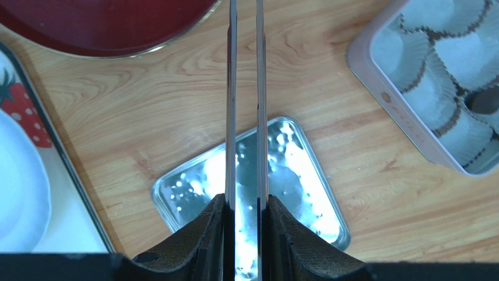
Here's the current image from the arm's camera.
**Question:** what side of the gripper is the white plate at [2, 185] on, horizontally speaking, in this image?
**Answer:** left

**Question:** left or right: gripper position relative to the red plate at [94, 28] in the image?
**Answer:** right

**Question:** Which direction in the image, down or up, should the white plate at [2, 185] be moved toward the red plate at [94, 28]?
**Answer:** up

